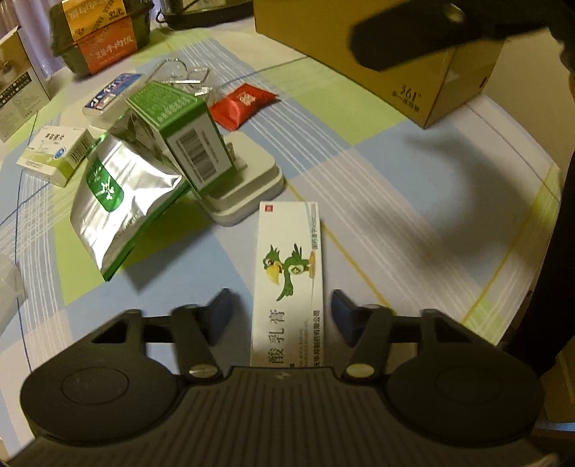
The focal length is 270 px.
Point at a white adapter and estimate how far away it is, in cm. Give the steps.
Location: (248, 186)
Endpoints: (201, 205), (267, 152)
Size in the image = sqrt((267 - 201)**2 + (205 - 152)**2) = 85 px
Actual size ~ 6.2 cm
Distance = focal length * actual size / size in the image = 270 * 6.2 / 85 = 19.7 cm
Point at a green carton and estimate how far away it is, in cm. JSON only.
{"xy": [187, 133], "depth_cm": 12.9}
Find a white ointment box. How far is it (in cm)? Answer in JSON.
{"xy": [289, 283], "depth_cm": 14.6}
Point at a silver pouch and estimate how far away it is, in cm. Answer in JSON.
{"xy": [115, 201], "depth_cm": 14.7}
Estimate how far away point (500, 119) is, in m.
0.274
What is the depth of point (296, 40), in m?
0.316
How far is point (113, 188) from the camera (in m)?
0.149
